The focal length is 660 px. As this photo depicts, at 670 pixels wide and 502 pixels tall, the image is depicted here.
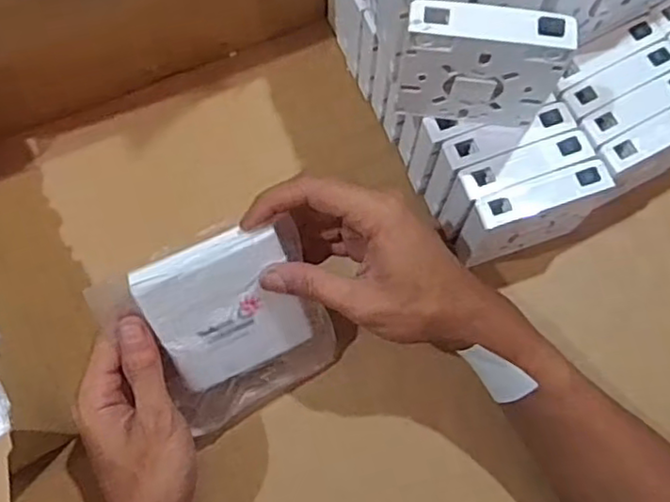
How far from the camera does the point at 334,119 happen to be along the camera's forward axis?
51.4 cm

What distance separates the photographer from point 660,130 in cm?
41.9

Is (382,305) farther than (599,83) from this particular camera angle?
No

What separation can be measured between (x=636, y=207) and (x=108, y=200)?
1.294 feet

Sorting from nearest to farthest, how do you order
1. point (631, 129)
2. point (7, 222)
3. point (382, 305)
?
1. point (382, 305)
2. point (631, 129)
3. point (7, 222)

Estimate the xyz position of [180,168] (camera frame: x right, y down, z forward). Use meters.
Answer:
(-0.119, -0.063, 0.507)

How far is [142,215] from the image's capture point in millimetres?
497

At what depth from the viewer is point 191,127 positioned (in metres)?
0.52

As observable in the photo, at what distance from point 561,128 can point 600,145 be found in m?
0.03

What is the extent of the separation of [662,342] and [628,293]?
0.134 feet

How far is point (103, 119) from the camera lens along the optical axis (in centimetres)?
51.7

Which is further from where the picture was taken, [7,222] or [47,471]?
[7,222]

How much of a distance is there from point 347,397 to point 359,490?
61 mm

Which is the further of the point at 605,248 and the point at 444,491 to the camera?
the point at 605,248

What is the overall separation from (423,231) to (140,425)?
0.19 metres

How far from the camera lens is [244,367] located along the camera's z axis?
0.41m

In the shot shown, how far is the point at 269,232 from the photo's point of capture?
373 mm

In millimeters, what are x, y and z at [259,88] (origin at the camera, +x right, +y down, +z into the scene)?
(-59, -127, 518)

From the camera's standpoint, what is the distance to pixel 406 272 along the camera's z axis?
1.182 feet

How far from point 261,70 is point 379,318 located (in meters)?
0.25

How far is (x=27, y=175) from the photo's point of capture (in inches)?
19.41

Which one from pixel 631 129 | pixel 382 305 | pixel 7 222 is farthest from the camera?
pixel 7 222

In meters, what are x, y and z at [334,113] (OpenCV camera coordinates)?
(0.000, -0.107, 0.516)
